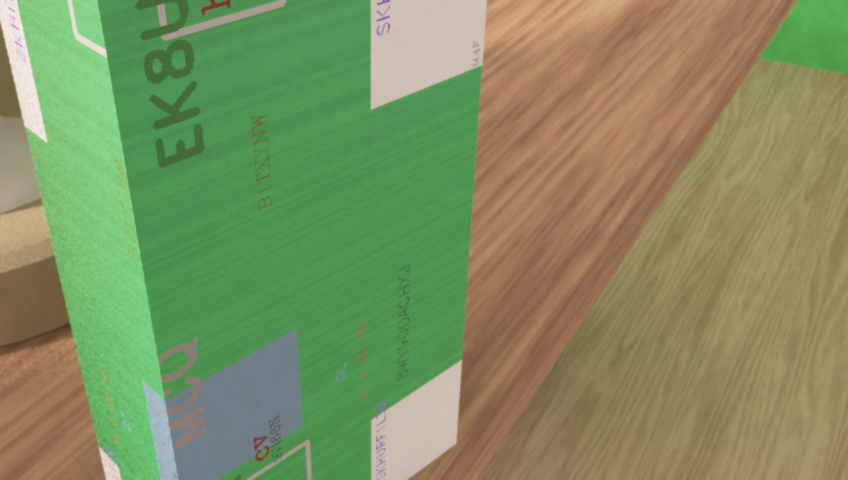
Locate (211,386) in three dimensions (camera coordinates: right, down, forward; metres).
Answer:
(-0.043, 0.030, 0.191)

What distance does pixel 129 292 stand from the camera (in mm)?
175

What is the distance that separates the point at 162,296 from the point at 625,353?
1607 mm

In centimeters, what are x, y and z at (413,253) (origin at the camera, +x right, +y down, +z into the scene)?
(-0.2, 0.3, 22.2)

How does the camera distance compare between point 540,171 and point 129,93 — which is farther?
point 540,171

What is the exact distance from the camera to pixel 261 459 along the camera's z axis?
0.214 meters

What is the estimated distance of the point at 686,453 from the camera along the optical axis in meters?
1.516

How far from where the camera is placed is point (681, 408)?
160.1 cm

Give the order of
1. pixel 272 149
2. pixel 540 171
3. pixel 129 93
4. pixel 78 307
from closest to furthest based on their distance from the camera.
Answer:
pixel 129 93
pixel 272 149
pixel 78 307
pixel 540 171

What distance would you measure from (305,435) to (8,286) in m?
0.127

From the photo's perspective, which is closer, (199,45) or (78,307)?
(199,45)

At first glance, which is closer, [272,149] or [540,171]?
[272,149]

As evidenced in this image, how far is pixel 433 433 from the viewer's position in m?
0.265

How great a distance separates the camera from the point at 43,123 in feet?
0.569

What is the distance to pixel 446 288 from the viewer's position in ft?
0.783

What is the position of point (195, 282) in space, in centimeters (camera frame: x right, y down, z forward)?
(-4.2, 0.8, 17.6)

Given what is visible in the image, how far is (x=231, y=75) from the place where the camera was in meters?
0.162

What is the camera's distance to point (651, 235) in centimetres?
203.6

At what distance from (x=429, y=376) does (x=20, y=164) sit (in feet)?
0.511

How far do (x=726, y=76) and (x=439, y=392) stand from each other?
0.321 meters

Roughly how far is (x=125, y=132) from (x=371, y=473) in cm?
13.1

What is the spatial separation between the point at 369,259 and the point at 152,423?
0.057 m

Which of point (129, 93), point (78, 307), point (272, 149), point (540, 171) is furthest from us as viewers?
point (540, 171)
